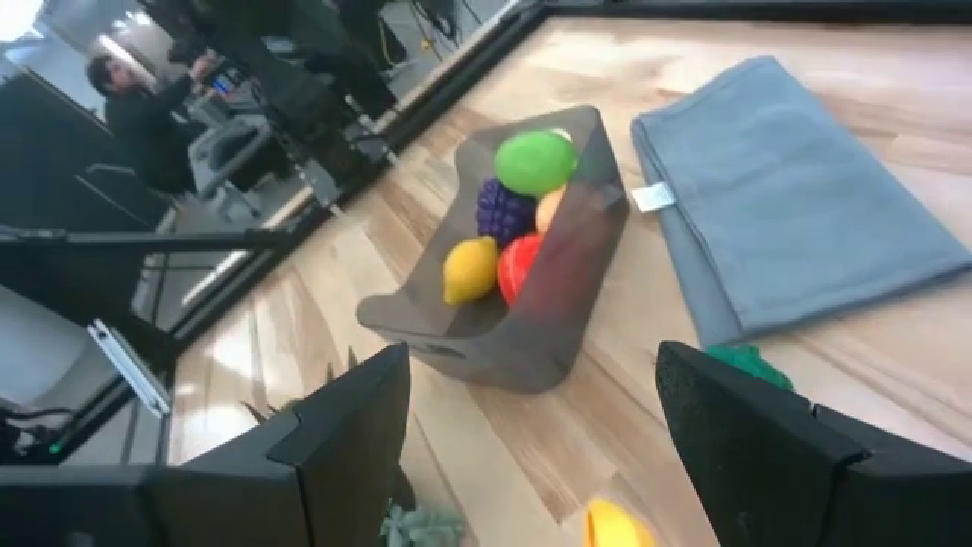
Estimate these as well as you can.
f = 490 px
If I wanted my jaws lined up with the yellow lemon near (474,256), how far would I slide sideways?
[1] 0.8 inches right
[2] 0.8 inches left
[2]
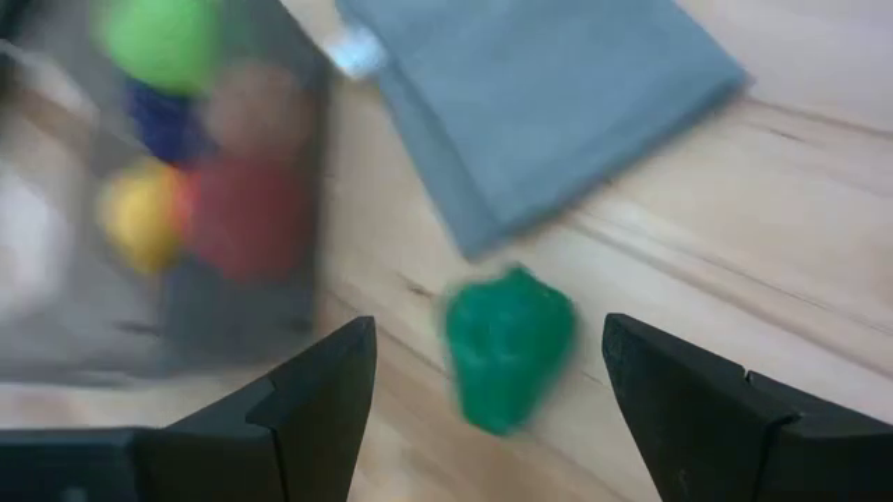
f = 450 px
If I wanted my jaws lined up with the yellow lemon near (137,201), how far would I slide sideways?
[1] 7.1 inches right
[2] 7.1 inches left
[2]
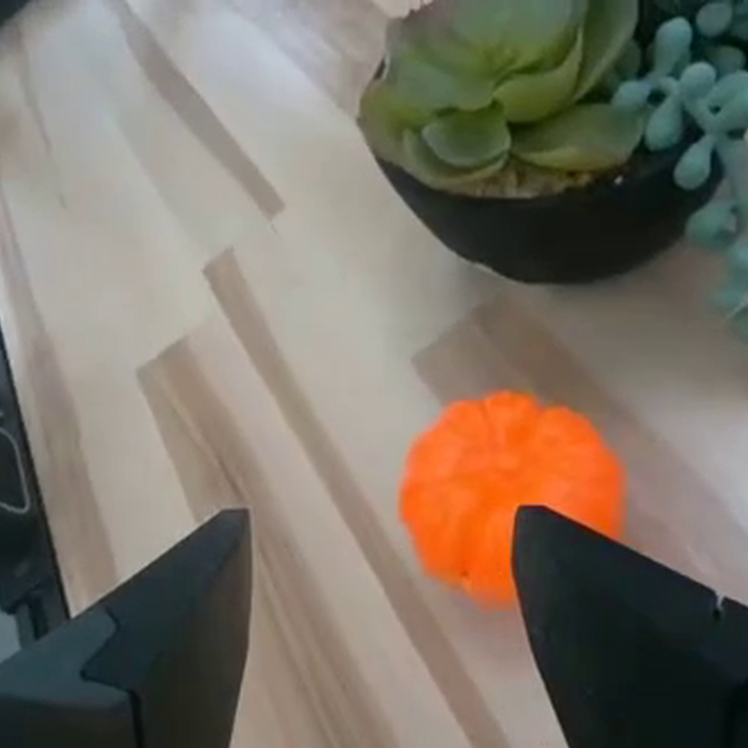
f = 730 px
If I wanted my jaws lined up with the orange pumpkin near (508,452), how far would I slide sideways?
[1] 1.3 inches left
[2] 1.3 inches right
[2]
